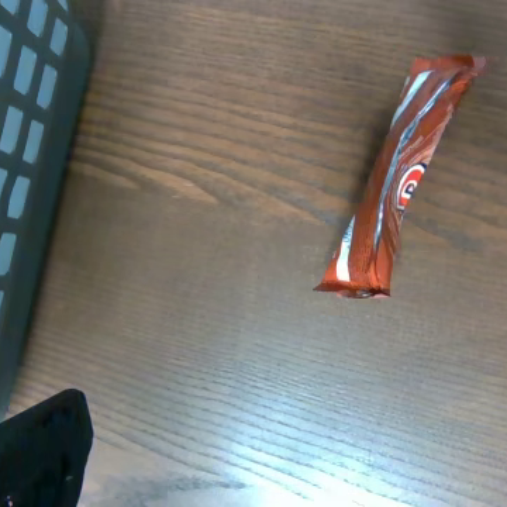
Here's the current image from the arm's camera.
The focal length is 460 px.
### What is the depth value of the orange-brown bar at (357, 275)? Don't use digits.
eleven inches

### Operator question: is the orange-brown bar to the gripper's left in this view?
nope

